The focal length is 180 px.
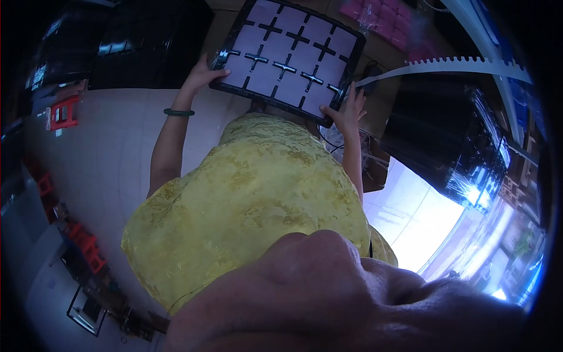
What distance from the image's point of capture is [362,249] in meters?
0.217

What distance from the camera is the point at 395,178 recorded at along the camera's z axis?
147.4 cm

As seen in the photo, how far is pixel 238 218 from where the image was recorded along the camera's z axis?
0.665 feet

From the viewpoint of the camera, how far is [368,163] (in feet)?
3.923

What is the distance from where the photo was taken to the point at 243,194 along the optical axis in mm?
221

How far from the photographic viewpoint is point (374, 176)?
43.19 inches

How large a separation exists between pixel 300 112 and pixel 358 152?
193 millimetres

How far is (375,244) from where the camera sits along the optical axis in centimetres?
25.0

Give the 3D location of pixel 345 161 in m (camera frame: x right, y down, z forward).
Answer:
(0.188, -0.072, 0.447)

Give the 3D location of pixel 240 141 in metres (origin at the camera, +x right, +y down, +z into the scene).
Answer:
(-0.052, -0.073, 0.270)

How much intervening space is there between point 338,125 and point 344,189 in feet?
0.772

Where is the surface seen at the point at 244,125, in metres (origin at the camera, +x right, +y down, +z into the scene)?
(-0.079, -0.169, 0.459)

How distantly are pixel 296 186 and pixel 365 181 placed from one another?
109.3cm

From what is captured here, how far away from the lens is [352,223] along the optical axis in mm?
239

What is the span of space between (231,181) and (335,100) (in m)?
0.402

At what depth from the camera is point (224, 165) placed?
23.5cm

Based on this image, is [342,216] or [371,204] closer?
[342,216]

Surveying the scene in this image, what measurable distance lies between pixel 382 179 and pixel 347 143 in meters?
0.793

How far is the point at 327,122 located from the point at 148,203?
0.472 metres
